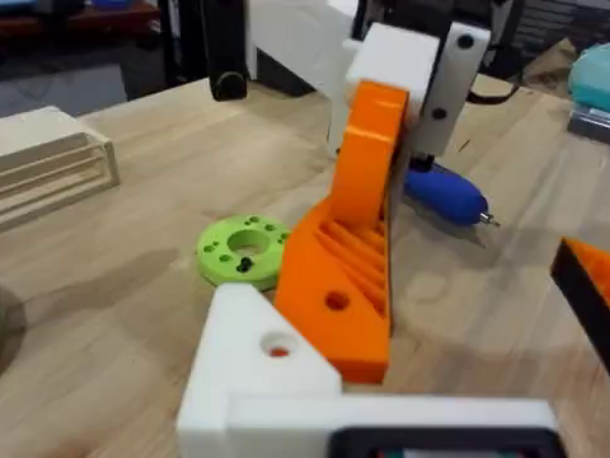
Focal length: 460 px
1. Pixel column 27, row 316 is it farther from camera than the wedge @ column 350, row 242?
yep
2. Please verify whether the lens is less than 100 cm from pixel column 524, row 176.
yep
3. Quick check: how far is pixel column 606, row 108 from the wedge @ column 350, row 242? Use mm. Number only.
758
